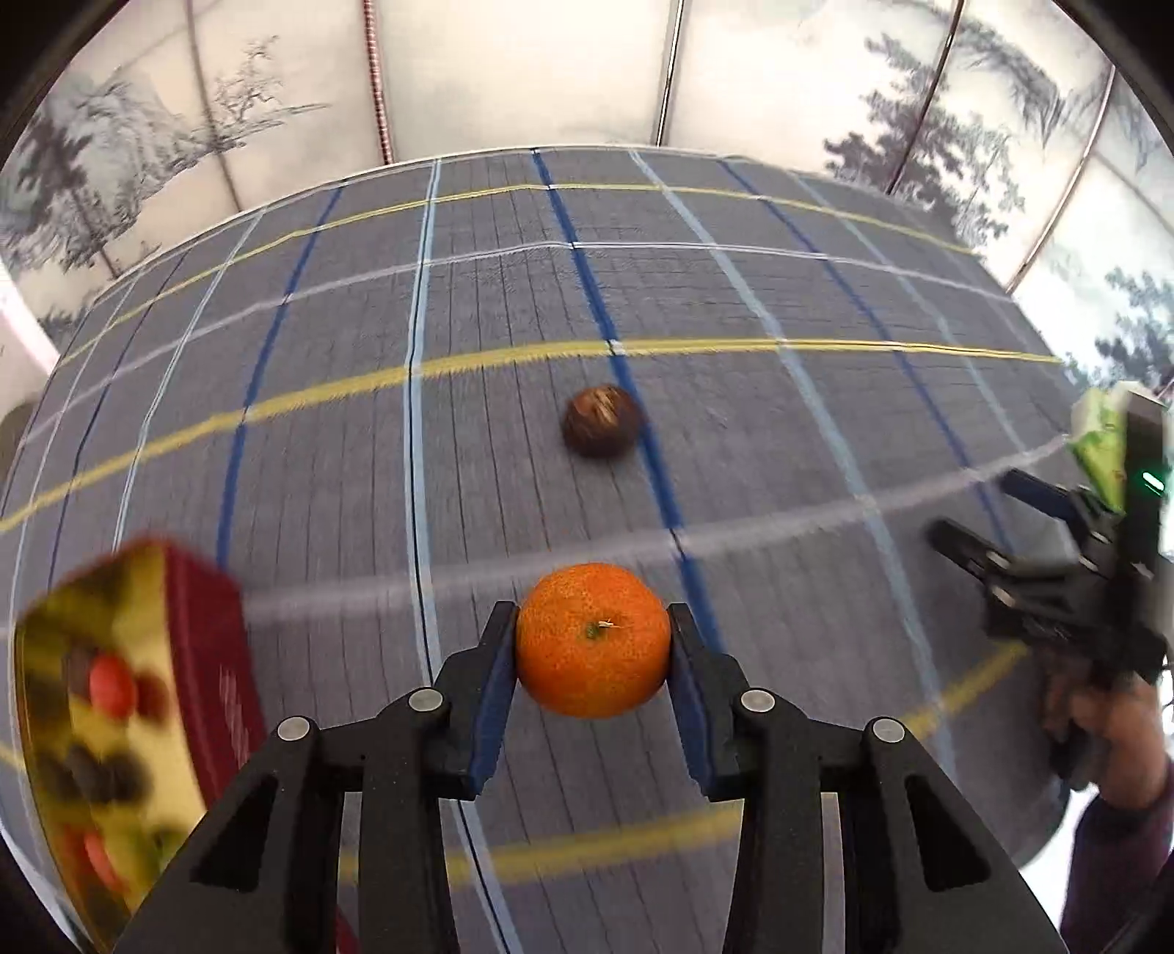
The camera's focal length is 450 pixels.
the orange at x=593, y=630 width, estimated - 3.5 cm
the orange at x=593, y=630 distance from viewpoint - 9.3 cm
